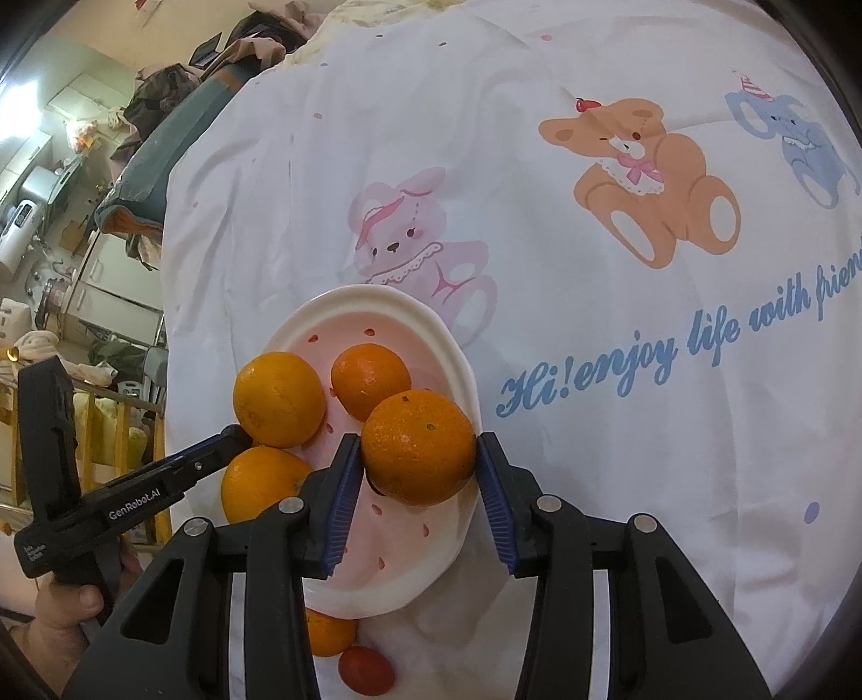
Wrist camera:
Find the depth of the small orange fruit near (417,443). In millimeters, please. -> I'd estimate 108 mm.
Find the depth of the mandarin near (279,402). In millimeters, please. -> I'd estimate 179 mm.
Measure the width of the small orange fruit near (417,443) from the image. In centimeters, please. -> Just about 4.0 cm.
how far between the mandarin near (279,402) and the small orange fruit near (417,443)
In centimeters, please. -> I'd say 10.6 cm.
